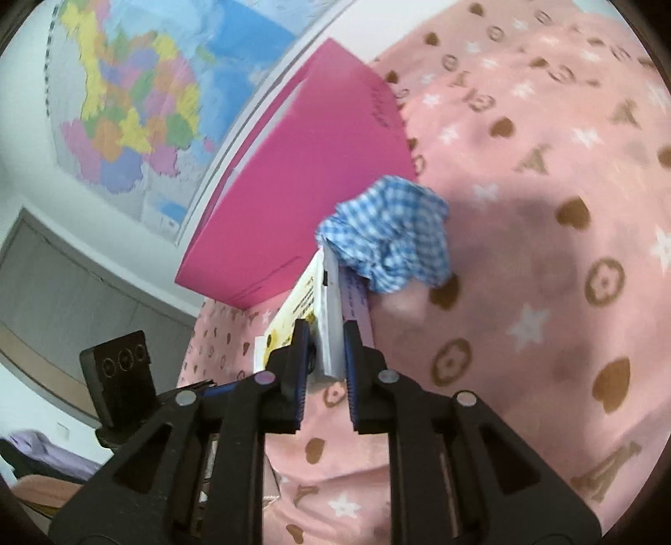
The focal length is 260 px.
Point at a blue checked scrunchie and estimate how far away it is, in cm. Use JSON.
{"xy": [389, 239], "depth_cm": 12.0}
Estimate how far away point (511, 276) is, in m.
0.09
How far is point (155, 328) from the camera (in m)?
1.26
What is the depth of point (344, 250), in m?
0.14
